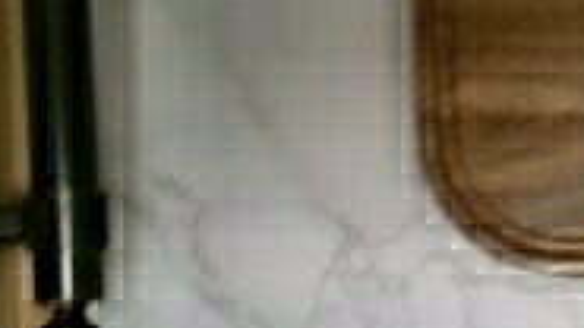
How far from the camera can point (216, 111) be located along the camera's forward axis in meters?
0.412

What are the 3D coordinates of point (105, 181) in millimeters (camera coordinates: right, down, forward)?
(-76, 7, 422)

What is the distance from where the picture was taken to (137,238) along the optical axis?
0.418 m

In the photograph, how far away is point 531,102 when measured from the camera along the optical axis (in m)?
0.369

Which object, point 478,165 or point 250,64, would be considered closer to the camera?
point 478,165

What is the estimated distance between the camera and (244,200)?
16.08 inches

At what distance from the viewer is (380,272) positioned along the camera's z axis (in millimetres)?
394

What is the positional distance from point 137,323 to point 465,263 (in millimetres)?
137

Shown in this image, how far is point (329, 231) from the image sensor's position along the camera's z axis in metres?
0.400

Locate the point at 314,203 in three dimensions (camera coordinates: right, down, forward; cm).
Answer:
(0.9, 1.6, 40.2)

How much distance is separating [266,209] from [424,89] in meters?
0.082

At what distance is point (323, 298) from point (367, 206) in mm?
41

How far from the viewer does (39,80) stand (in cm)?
33.0

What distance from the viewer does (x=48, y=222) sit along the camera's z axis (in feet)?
1.070

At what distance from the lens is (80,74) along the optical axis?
331mm

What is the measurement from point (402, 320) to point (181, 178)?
108mm

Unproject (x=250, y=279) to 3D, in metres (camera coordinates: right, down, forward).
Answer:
(-0.016, 0.047, 0.407)

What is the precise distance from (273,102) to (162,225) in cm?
6.8

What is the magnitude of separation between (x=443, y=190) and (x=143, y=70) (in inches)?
5.37

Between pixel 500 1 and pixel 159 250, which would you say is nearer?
pixel 500 1
